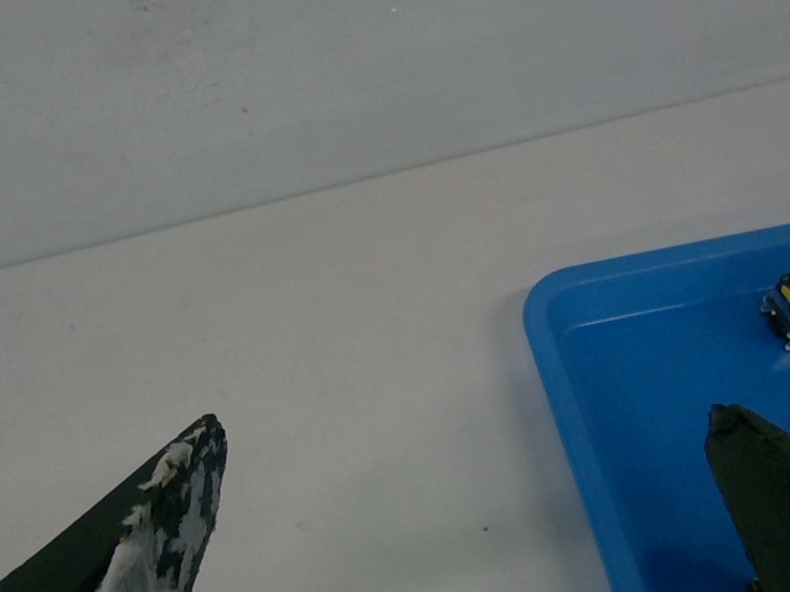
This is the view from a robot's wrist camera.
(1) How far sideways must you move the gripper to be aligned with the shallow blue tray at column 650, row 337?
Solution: right: 12.5 centimeters
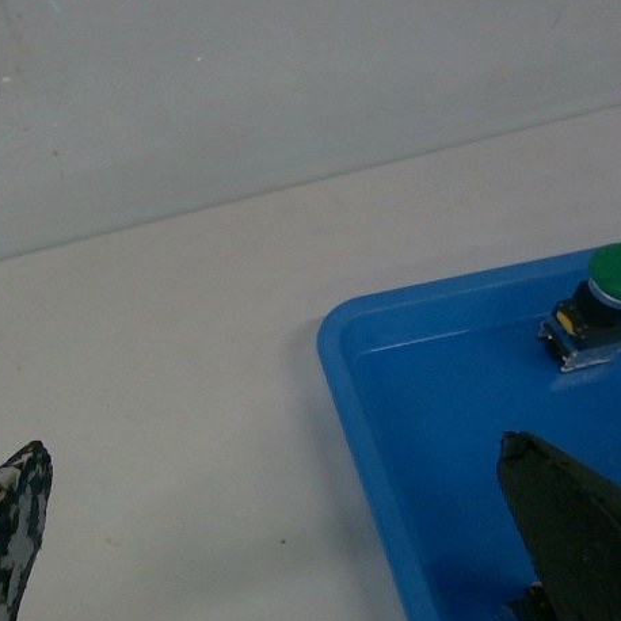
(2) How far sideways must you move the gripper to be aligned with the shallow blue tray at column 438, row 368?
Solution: right: 11.8 centimeters
